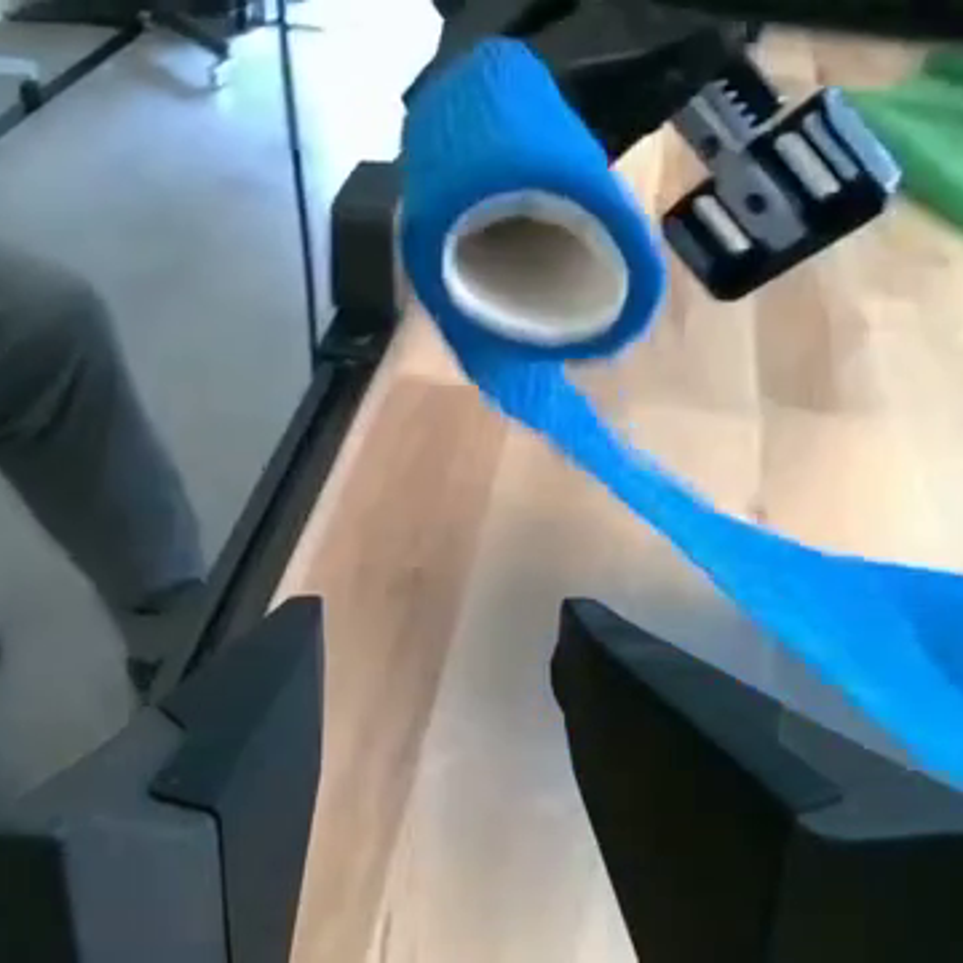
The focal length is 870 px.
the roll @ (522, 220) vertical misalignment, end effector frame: 2 inches up
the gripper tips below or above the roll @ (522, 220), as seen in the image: below
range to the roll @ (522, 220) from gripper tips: 2 inches
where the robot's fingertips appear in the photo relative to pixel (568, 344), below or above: below
